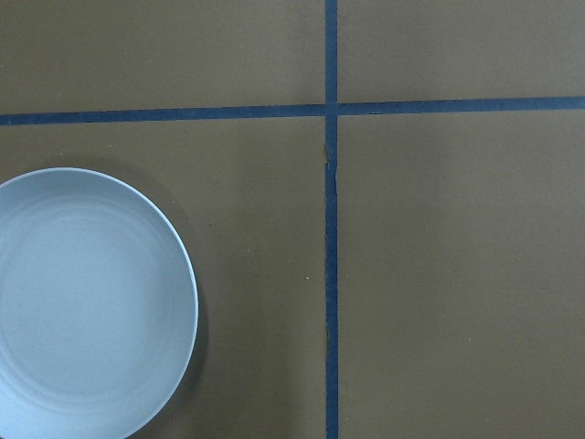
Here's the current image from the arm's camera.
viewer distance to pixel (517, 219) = 34.0 centimetres
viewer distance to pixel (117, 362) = 35.8 centimetres
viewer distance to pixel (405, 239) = 34.6 centimetres
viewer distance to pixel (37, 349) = 36.4 centimetres
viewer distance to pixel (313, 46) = 35.9 centimetres
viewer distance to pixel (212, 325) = 35.8 centimetres
